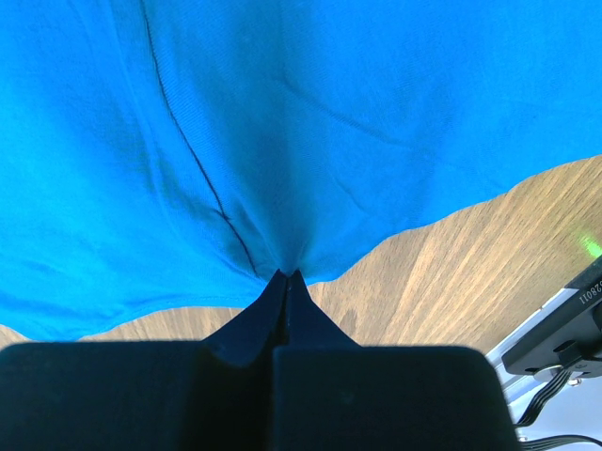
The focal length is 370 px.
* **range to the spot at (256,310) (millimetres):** 99
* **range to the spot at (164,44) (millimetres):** 92
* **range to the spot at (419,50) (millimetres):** 96
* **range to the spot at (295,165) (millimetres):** 121
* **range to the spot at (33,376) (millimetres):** 32
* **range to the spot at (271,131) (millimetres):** 112
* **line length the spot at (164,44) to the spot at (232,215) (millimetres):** 60
